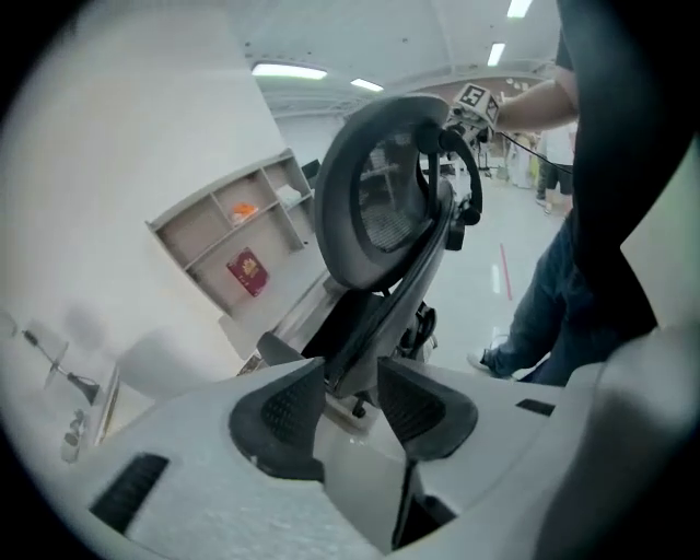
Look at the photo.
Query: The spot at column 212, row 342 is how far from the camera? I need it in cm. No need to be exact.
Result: It's roughly 76 cm from the lens.
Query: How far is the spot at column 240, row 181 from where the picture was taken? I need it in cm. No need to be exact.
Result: I'd estimate 77 cm.
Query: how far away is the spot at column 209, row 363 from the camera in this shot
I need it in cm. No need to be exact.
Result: 74 cm or so.
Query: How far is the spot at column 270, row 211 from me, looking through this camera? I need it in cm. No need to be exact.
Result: Around 95 cm.
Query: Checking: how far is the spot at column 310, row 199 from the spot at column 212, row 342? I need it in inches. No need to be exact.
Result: roughly 44 in
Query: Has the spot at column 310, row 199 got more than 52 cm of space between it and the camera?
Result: yes
